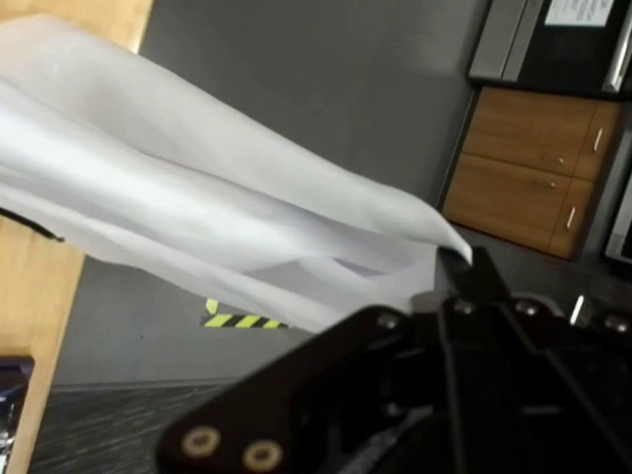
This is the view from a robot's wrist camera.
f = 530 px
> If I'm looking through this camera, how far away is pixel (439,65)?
around 238.2 cm
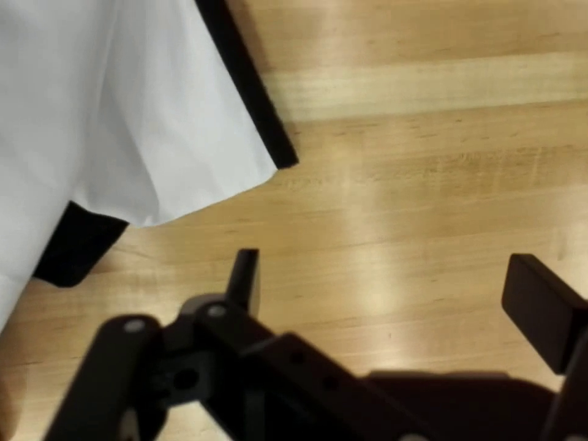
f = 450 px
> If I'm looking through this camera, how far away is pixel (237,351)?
around 9.5 cm
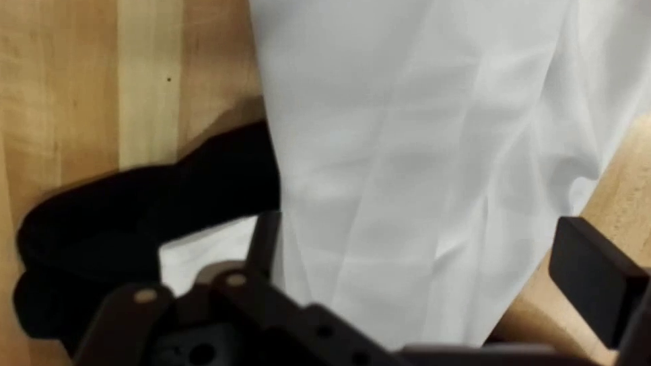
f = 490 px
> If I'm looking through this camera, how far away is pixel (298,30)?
around 19.0 cm
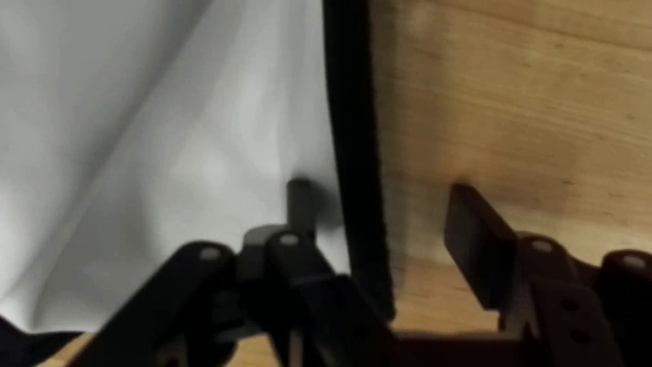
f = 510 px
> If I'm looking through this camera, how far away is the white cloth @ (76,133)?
around 13.9 cm
